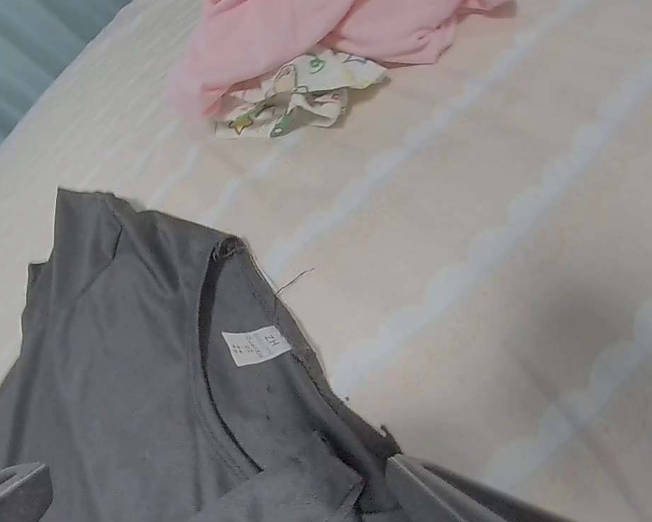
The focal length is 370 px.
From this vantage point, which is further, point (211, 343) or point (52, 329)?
point (52, 329)

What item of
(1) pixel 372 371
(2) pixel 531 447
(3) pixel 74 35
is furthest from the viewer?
(3) pixel 74 35

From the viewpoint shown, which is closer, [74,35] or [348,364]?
[348,364]

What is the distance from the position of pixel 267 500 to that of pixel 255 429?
1.43 inches

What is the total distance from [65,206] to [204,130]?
6.42 inches

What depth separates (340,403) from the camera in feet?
0.558

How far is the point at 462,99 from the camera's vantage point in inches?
8.94

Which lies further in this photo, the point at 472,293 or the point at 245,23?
the point at 245,23

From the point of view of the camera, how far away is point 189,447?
0.179 m

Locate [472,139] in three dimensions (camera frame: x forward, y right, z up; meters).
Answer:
(0.211, 0.086, 0.069)

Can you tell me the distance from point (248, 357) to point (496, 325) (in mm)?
113

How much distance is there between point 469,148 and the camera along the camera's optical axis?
209 millimetres

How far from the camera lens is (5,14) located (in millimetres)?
817

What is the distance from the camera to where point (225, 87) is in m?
0.253

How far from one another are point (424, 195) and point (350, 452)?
0.135m

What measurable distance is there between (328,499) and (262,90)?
258 millimetres

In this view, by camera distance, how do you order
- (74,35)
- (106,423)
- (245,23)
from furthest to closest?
(74,35) > (245,23) > (106,423)

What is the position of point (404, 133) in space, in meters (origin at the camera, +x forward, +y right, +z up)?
(0.230, 0.051, 0.078)

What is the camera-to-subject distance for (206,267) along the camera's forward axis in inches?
8.72

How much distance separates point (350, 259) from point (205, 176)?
0.151 m

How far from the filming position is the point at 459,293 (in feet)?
0.579

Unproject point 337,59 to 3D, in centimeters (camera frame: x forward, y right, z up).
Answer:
(25.0, 1.4, 14.1)

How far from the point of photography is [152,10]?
0.654m
